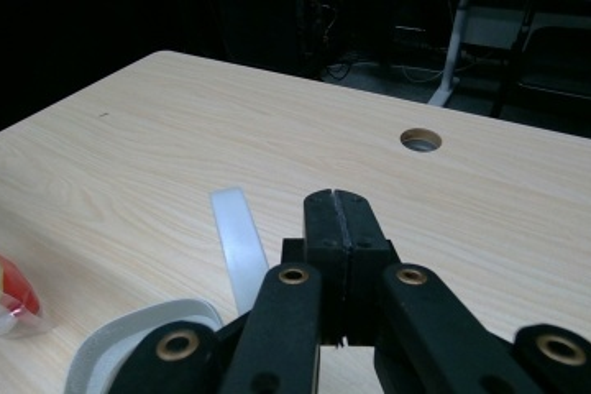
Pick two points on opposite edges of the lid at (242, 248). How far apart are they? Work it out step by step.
Physical span ≈ 1.1 cm
Edge pixels: (224, 254), (260, 244)
Span in pixels = √((260 − 224)² + (254 − 244)²) = 37 px
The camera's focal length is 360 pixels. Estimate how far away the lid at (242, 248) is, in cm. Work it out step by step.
Distance = focal length × physical span / span in pixels = 360 × 1.1 / 37 = 10.7 cm
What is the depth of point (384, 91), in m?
1.72
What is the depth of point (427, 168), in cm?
39.7
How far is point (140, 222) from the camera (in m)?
0.37
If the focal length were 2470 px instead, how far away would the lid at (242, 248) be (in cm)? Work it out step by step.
Distance = focal length × physical span / span in pixels = 2470 × 1.1 / 37 = 73.4 cm
